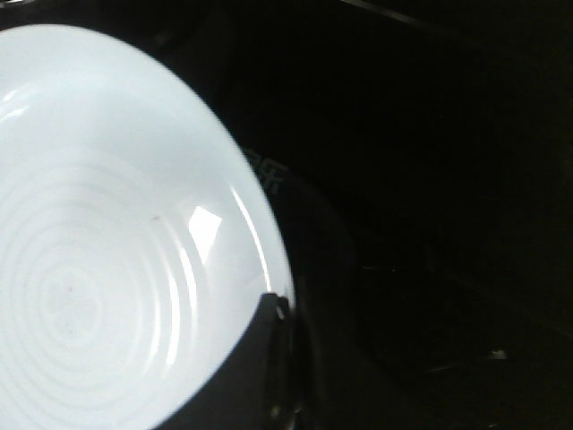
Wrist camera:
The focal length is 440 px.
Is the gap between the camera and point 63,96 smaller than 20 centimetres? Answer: yes
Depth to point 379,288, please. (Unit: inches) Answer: I'd estimate 7.7 inches.
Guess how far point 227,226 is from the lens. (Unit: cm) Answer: 13.4 centimetres from the camera.
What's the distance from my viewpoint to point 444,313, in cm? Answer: Depth: 18.9 centimetres.
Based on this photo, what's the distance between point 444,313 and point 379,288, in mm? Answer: Estimated: 29 millimetres.
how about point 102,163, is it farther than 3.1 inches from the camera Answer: yes
